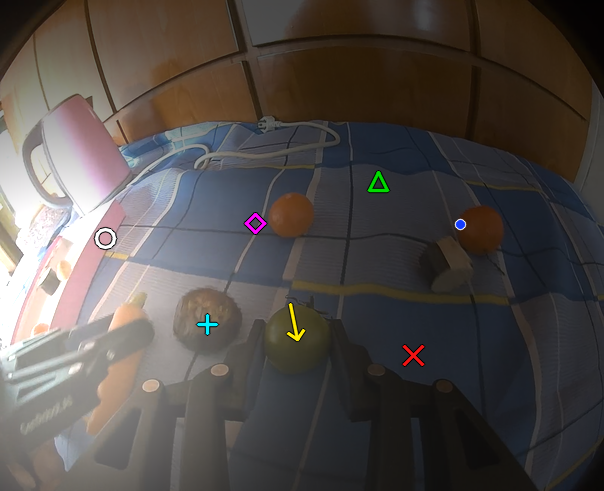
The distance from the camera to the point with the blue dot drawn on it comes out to 141 millimeters.
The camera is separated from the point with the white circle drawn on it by 211 millimeters.
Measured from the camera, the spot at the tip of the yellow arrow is 96 millimeters away.
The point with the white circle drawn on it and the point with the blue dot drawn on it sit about 363 millimeters from each other.
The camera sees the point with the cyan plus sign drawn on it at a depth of 118 millimeters.
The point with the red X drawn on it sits 107 millimeters from the camera.
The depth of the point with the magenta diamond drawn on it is 198 millimeters.
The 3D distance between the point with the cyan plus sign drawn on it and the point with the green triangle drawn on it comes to 195 millimeters.
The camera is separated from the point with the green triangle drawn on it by 210 millimeters.
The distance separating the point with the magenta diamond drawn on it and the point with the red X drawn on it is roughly 159 millimeters.
